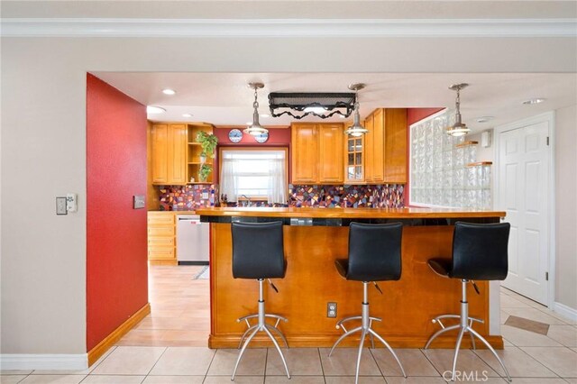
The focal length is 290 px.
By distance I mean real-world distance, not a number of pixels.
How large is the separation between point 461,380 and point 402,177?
2.85 metres

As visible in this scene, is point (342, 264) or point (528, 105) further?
point (528, 105)

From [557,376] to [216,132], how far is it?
547cm

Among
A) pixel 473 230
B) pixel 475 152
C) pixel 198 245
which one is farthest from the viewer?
pixel 198 245

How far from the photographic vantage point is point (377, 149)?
4.47m

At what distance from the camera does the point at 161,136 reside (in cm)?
523

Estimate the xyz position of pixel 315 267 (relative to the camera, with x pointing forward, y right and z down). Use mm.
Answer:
(2496, 229, 647)

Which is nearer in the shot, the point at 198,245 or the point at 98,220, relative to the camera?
the point at 98,220

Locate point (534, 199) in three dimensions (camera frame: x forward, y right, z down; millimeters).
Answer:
(3430, 2903, 91)

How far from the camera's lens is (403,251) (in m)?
2.47

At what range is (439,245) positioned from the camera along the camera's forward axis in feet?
8.13

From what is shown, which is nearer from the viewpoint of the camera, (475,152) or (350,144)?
(475,152)

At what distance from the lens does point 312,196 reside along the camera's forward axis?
557cm

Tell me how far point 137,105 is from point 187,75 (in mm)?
1002

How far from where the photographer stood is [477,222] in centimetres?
230

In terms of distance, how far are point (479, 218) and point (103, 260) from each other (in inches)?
120

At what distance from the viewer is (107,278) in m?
2.44

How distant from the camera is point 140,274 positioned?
9.75ft

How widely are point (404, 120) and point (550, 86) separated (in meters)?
2.00

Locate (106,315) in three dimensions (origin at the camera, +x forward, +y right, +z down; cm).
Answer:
(244, -152, 103)

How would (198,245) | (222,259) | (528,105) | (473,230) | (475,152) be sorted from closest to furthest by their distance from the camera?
(473,230), (222,259), (528,105), (475,152), (198,245)

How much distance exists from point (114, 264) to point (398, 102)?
10.1 ft

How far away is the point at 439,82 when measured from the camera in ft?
7.86
